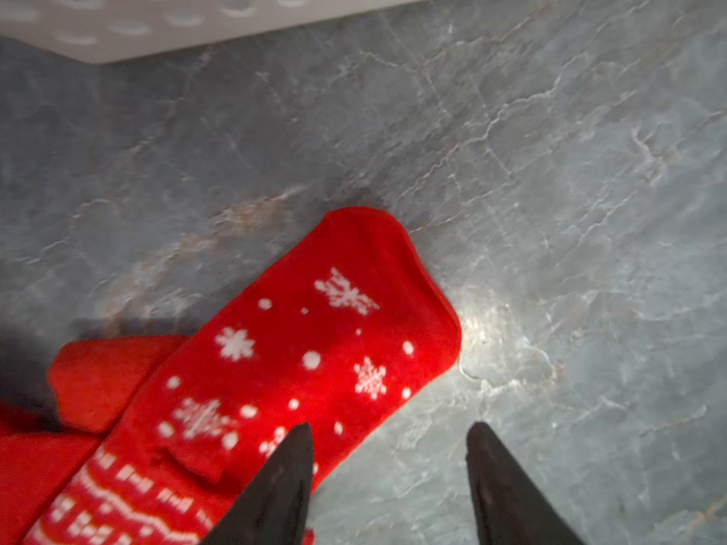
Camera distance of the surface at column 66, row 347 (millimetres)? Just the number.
127
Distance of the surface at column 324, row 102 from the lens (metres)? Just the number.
0.109
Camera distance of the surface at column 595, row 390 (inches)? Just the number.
5.4
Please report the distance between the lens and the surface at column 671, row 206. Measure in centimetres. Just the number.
11.4
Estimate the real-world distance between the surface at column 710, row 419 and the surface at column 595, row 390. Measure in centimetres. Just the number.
6.4
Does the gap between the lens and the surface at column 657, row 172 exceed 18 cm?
No
